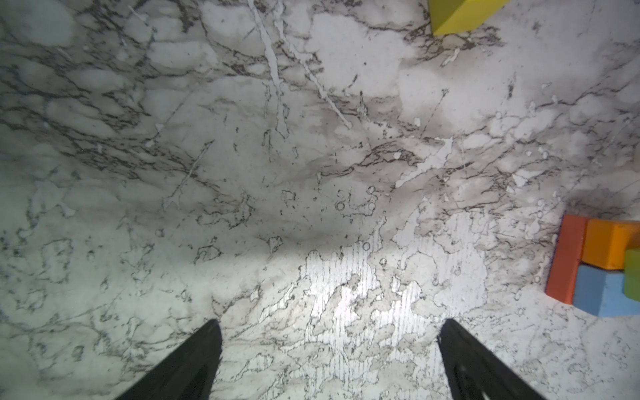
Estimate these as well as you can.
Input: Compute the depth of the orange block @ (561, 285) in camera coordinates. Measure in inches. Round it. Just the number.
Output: 6
